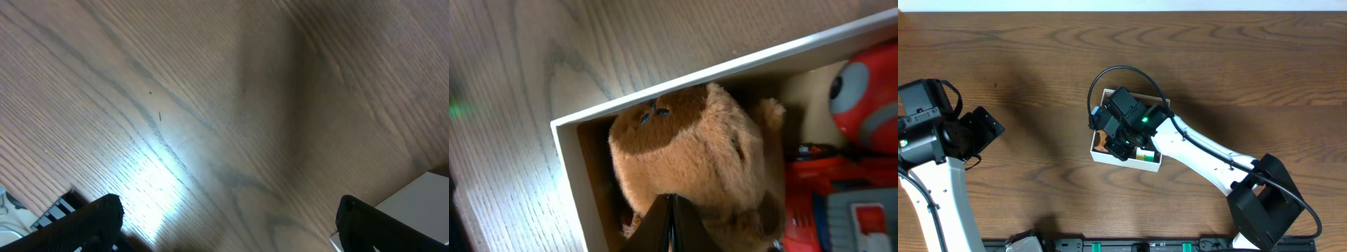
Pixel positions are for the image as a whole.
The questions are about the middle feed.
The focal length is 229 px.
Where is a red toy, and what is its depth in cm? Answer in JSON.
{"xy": [870, 91], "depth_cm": 10.4}
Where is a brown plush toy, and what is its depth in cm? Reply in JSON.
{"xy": [687, 147], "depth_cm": 9.2}
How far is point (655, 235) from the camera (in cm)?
6.3
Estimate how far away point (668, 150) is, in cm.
9.3
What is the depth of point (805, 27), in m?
0.162
